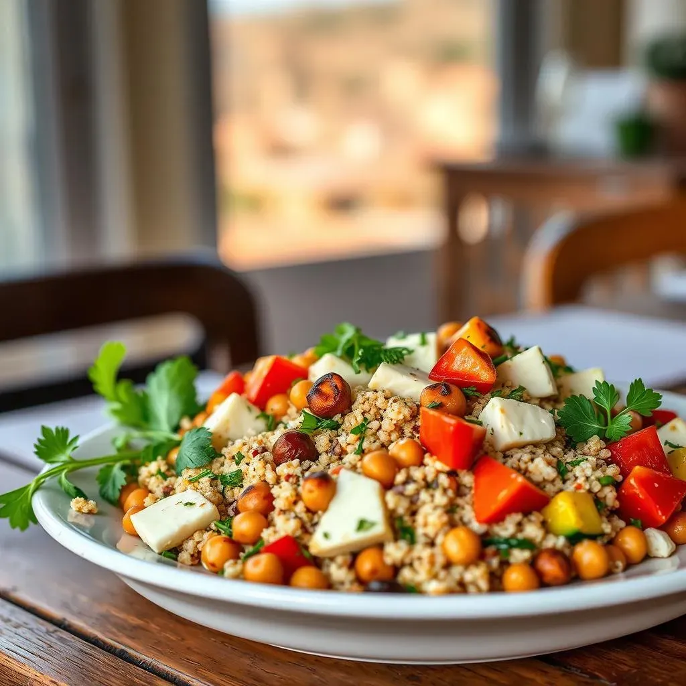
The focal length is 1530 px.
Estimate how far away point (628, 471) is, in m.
0.427
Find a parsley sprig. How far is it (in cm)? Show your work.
Position in the image: (601, 408)
Opposite edges: (561, 425), (660, 395)
Size in the image = √((660 - 561)² + (425 - 395)²) = 103 px
Real size ≈ 3.0 cm
Distance from the camera = focal length × real size / size in the image = 1530 × 3.0 / 103 = 44.6 cm
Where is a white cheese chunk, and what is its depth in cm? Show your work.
Position in the image: (352, 518)
Opposite edges: (326, 556), (376, 481)
Size in the image = √((376 - 326)² + (556 - 481)²) = 90 px
Real size ≈ 2.3 cm
Distance from the camera = focal length × real size / size in the image = 1530 × 2.3 / 90 = 39.1 cm
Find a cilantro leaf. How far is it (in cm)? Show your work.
Position in the image: (55, 445)
Opposite edges: (33, 447), (78, 441)
Size in the image = √((78 - 33)² + (447 - 441)²) = 45 px
Real size ≈ 1.4 cm
Distance from the camera = focal length × real size / size in the image = 1530 × 1.4 / 45 = 47.6 cm
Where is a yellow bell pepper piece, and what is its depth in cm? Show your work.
Position in the image: (572, 514)
Opposite edges: (542, 511), (599, 517)
Size in the image = √((599 - 542)² + (517 - 511)²) = 57 px
Real size ≈ 1.5 cm
Distance from the camera = focal length × real size / size in the image = 1530 × 1.5 / 57 = 40.3 cm
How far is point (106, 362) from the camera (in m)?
0.538
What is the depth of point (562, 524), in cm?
40.0
